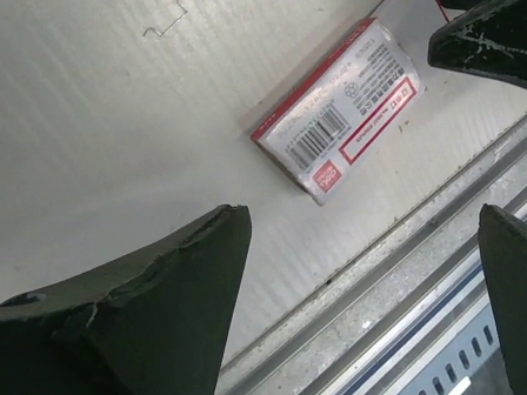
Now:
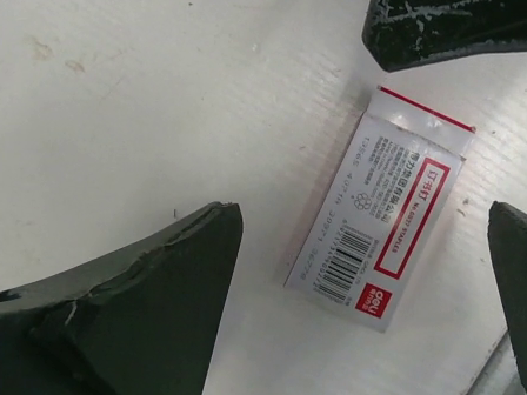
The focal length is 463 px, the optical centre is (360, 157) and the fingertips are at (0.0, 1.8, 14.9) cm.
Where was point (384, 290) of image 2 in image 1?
[337, 170]
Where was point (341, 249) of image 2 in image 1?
[321, 123]
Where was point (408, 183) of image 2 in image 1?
[388, 91]
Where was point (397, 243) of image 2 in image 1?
[361, 135]
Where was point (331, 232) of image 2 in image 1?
[318, 105]
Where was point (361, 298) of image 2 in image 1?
[319, 170]
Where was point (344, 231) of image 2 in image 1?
[328, 108]
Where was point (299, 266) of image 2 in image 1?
[281, 125]
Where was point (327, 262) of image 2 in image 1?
[305, 130]
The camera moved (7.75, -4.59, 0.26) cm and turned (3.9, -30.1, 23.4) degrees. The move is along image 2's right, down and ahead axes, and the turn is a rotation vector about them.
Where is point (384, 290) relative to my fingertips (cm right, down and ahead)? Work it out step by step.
In image 1: (337, 170)
Lens distortion: small
With the camera's turn undone = (337, 170) rotated by (-3.9, 30.1, -23.4) degrees = (607, 160)
Parallax in x = 607 - 384 = 223 px
Pixels from centre = 607 - 360 = 247 px
Depth = (focal length * move right - pixels from centre * move ahead) / parallax = (463 * 7.75 - 247 * 0.26) / 223 = (3588.25 - 64.22) / 223 = 3524.03 / 223 = 15.8 cm
Right of the camera = (x - centre x) * depth / focal length = (384 - 360) * 15.8 / 463 = 0.8 cm
Down from the camera = (y - centre y) * depth / focal length = (290 - 157) * 15.8 / 463 = 4.5 cm
Offset = (right, down, depth) - fingertips = (0.8, 4.5, 15.8) - (0.0, 1.8, 14.9) = (0.8, 2.7, 0.9) cm
Between the fingers? no
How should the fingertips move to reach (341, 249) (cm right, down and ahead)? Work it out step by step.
In image 1: (321, 123)
Lens distortion: small
With the camera's turn undone = (321, 123) rotated by (-3.9, 30.1, -23.4) degrees = (566, 120)
Parallax in x = 566 - 341 = 225 px
Pixels from centre = 566 - 360 = 206 px
Depth = (focal length * move right - pixels from centre * move ahead) / parallax = (463 * 7.75 - 206 * 0.26) / 225 = (3588.25 - 53.56) / 225 = 3534.69 / 225 = 15.7 cm
Right of the camera = (x - centre x) * depth / focal length = (341 - 360) * 15.7 / 463 = -0.6 cm
Down from the camera = (y - centre y) * depth / focal length = (249 - 157) * 15.7 / 463 = 3.1 cm
Offset = (right, down, depth) - fingertips = (-0.6, 3.1, 15.7) - (0.0, 1.8, 14.9) = (-0.6, 1.3, 0.8) cm
Between the fingers? maybe
